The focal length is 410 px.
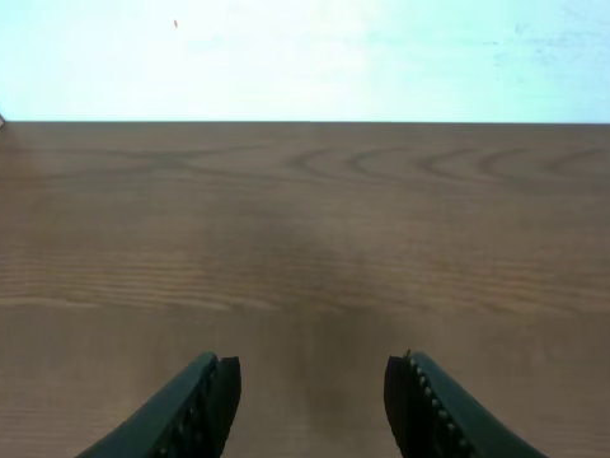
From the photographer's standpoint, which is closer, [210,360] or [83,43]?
[210,360]

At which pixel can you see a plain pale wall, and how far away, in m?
(348, 57), 0.609 m

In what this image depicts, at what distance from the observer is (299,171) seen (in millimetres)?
632

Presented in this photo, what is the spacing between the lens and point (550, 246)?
0.536 metres

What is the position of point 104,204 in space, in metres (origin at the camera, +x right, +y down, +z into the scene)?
(-0.290, -0.036, 0.602)

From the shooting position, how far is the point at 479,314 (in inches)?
18.90

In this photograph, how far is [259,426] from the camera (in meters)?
0.414

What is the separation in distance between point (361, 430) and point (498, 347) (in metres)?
0.181

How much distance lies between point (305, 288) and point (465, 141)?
1.217ft

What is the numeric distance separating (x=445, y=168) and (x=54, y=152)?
62.4cm

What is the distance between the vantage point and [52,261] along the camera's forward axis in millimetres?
544

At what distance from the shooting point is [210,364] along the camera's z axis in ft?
0.272

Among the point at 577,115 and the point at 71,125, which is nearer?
the point at 577,115

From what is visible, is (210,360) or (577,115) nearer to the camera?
(210,360)

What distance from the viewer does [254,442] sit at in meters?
0.406

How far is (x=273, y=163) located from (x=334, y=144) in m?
0.105

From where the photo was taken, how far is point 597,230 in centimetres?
54.9

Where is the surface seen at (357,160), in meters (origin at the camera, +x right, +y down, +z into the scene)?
(0.083, -0.106, 0.643)
